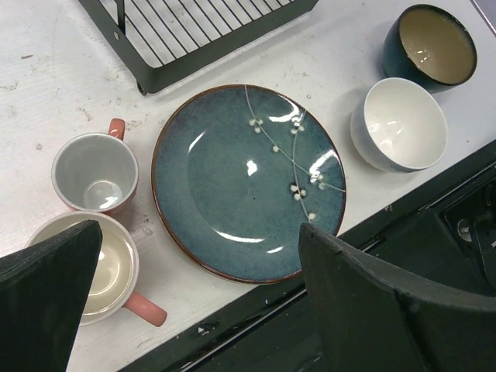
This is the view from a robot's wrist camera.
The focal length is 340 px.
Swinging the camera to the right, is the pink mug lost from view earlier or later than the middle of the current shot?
Earlier
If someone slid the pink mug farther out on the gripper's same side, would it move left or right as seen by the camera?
Left
